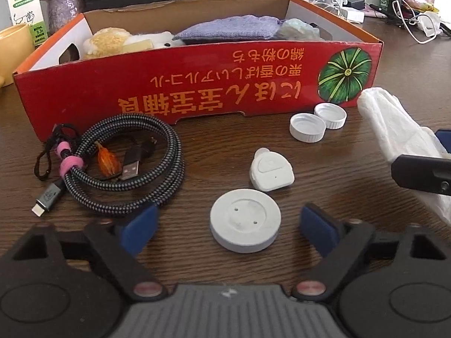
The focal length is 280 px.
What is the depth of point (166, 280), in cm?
13.1
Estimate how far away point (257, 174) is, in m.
0.176
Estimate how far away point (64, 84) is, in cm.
18.6
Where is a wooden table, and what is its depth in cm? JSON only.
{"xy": [362, 151], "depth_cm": 21.2}
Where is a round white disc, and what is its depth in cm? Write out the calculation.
Position in the image: (246, 221)
Edges: (209, 221), (281, 221)
Size in the image = 281 - 209 = 72 px
Physical size ~ 4.0 cm
Depth = focal length * physical size / size in the image = 280 * 4.0 / 72 = 15.6 cm
